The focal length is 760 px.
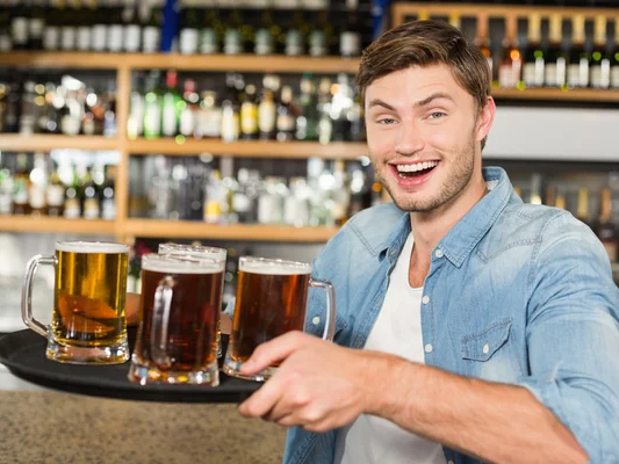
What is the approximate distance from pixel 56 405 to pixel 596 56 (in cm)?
283

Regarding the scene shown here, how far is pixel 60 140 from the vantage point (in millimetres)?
3325

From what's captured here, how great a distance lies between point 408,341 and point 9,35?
2958 millimetres

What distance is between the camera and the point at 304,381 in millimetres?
732

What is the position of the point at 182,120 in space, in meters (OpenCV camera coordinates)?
(-0.56, -0.49, 3.33)

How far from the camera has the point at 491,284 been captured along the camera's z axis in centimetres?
115

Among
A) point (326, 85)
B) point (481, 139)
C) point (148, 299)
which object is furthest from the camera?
point (326, 85)

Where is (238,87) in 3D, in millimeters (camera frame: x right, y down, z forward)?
(-333, -680, 3562)

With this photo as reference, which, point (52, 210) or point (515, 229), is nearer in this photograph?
point (515, 229)

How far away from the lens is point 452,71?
1251 millimetres

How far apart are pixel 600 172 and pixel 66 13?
259cm

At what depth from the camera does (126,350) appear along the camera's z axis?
0.97 metres

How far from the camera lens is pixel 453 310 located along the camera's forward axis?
118cm

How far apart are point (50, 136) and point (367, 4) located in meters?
1.56

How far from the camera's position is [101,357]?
936 mm

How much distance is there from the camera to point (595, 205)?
345 cm

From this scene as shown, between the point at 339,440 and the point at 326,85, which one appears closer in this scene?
the point at 339,440

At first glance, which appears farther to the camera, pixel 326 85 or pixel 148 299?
pixel 326 85

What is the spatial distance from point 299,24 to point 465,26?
2.51 feet

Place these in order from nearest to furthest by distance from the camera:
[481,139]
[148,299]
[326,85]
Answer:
[148,299] → [481,139] → [326,85]

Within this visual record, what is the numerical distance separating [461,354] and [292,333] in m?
0.46

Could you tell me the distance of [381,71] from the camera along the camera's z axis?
128cm

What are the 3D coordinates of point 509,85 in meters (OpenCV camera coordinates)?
(0.85, -0.63, 3.22)
